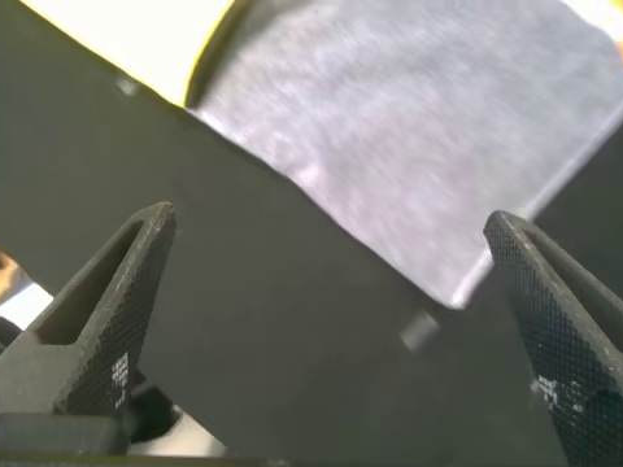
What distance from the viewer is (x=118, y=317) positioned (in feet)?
0.282

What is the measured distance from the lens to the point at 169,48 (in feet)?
1.089

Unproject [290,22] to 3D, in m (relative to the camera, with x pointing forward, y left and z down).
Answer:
(0.341, 0.018, -0.170)

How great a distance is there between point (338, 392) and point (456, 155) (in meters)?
0.215

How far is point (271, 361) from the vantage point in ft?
1.139

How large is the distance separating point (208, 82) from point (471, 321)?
28.9 cm

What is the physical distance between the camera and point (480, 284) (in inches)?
13.68

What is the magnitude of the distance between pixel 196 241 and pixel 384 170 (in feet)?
0.540

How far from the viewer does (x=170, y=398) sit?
1.139ft

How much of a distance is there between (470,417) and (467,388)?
0.077 ft

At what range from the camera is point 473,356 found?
34.8cm

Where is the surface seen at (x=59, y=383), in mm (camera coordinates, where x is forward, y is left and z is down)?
(67, 42, 25)

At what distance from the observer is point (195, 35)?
1.091ft

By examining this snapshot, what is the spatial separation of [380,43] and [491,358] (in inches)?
10.64

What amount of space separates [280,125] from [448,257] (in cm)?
17.1

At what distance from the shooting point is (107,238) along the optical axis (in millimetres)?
348

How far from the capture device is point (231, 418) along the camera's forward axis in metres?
0.346

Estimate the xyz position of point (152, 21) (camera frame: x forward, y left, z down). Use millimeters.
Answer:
(333, 128, -170)
